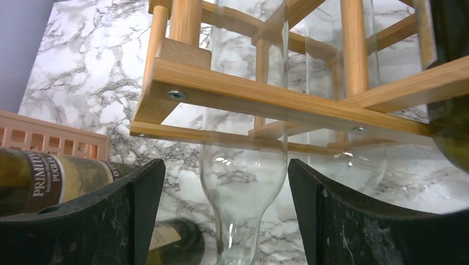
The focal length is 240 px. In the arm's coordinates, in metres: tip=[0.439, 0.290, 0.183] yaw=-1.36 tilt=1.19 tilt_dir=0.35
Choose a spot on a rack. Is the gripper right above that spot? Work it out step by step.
Rack: at (180, 79)
Where the gripper would land: (227, 164)
Offset right in the picture ~ 0.011 m (measured in the arm's xy plane; from this camera angle, the point appears left of the landing spot)
Offset up in the picture ~ 0.018 m
Picture right, in the arm's axes = (cos(yaw), sin(yaw)) = (cos(-1.36), sin(-1.36)) = (0.209, -0.978)
Picture up, in the arm's axes = (-sin(yaw), cos(yaw)) = (0.978, 0.209)
Move = offset right * picture right + offset up * picture up = 0.011 * (0.209, -0.978) + 0.018 * (0.978, 0.209) = (0.020, -0.007) m
New position = tip + move = (0.439, 0.290) + (0.020, -0.007) = (0.459, 0.283) m
Length of the move = sqrt(0.020**2 + (-0.007)**2) = 0.021 m
Lined up (within 0.02 m)? 0.021 >= 0.02, so no
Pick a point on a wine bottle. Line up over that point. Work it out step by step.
Wine bottle: at (178, 243)
Where the gripper would land: (227, 164)
Offset right in the picture ~ -0.103 m
Offset up in the picture ~ -0.064 m
Picture right, in the arm's axes = (cos(yaw), sin(yaw)) = (cos(-1.36), sin(-1.36)) = (0.209, -0.978)
Picture up, in the arm's axes = (-sin(yaw), cos(yaw)) = (0.978, 0.209)
Move = offset right * picture right + offset up * picture up = -0.103 * (0.209, -0.978) + (-0.064) * (0.978, 0.209) = (-0.084, 0.087) m
New position = tip + move = (0.439, 0.290) + (-0.084, 0.087) = (0.355, 0.377) m
Length of the move = sqrt((-0.084)**2 + 0.087**2) = 0.121 m
Already lined up (within 0.02 m)? 0.121 >= 0.02, so no
